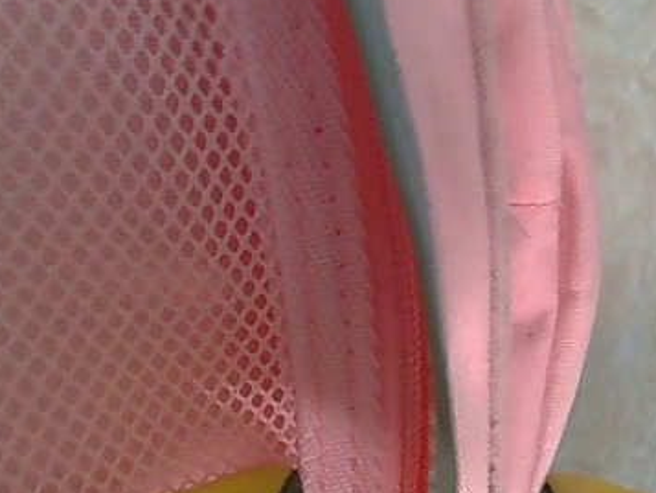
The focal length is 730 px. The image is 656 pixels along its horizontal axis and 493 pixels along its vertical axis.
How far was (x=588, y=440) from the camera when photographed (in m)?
0.375

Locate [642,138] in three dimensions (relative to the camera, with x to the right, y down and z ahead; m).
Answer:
(0.161, -0.055, 0.354)

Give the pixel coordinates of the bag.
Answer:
(61, 162)

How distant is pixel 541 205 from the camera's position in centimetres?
16.7

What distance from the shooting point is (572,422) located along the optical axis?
1.178 feet

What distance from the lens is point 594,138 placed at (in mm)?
325

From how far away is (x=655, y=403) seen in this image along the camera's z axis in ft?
1.384

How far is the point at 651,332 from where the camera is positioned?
0.400 meters

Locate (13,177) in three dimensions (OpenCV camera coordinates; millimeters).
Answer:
(-41, -9, 99)

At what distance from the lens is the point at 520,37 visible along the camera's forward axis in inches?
6.14

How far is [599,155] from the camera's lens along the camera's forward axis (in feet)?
1.082
